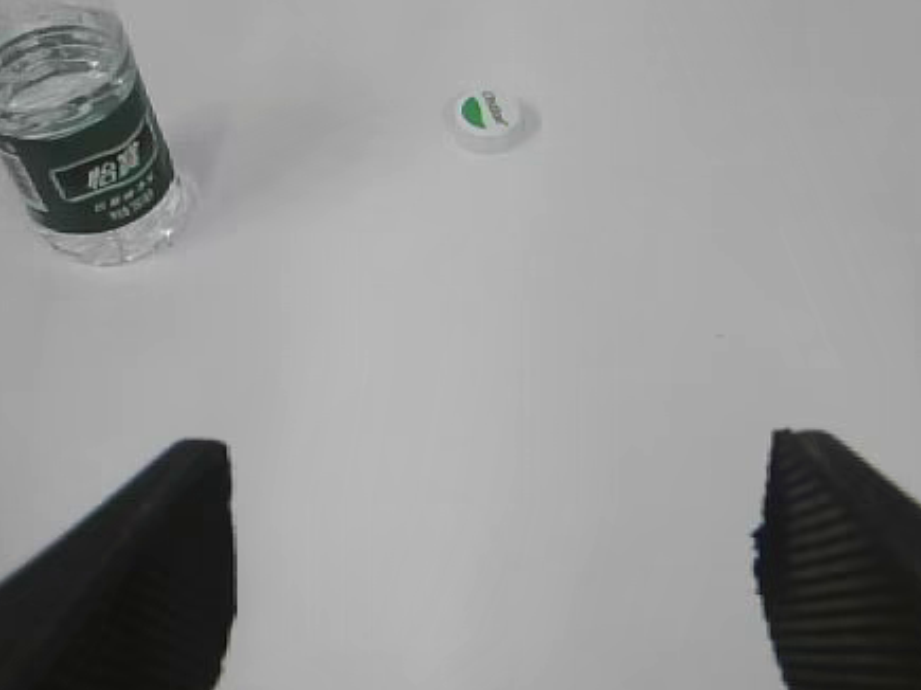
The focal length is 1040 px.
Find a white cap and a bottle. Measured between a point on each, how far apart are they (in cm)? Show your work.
White cap: at (488, 121), depth ≈ 46.2 cm
Bottle: at (45, 68), depth ≈ 35.3 cm
Offset across the image ≈ 14.6 cm
Depth offset = 46.2 - 35.3 = 10.9 cm
Distance = sqrt(offset across the image^2 + depth offset^2) = sqrt(14.6^2 + 10.9^2) = 18.2 cm
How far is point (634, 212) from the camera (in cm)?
44.5
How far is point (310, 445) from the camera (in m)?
0.377
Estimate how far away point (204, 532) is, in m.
0.109
